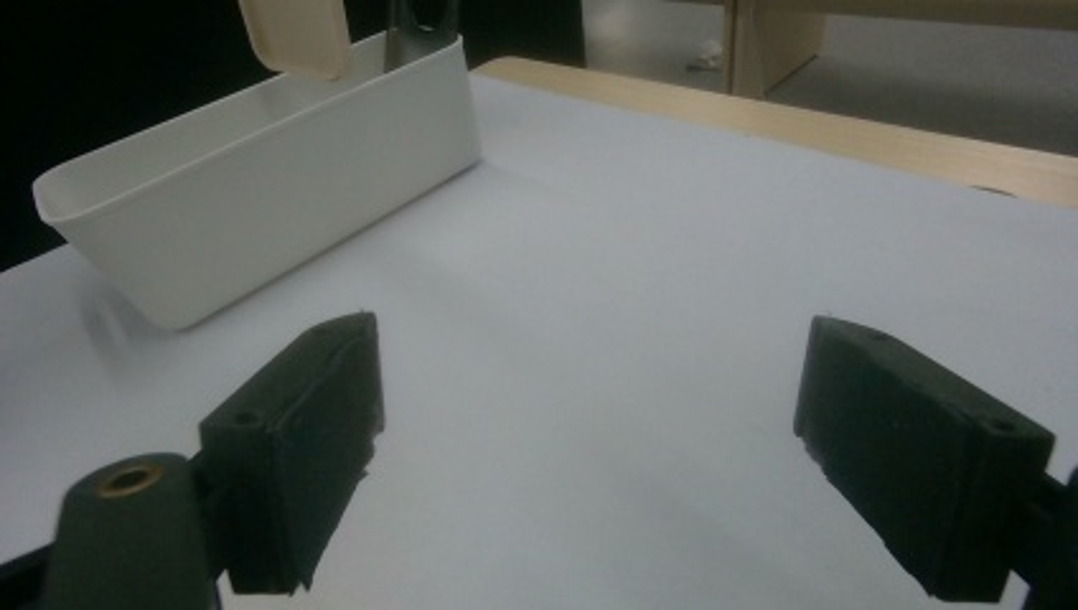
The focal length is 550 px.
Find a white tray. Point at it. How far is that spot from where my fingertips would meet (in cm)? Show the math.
Where the fingertips would meet: at (581, 337), depth ≈ 11.2 cm
White tray: at (207, 202), depth ≈ 32.4 cm
Forward = object depth - fingertip depth = 32.4 - 11.2 = 21.2 cm
Right of the fingertips ≈ -20.4 cm
Down from the fingertips ≈ -6.7 cm
Distance = √(forward² + right² + down²) = √(21.2² + (-20.4)² + (-6.7)²) = 30.2 cm
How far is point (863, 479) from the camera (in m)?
0.084
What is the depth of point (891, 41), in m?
2.027
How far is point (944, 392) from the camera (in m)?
0.072
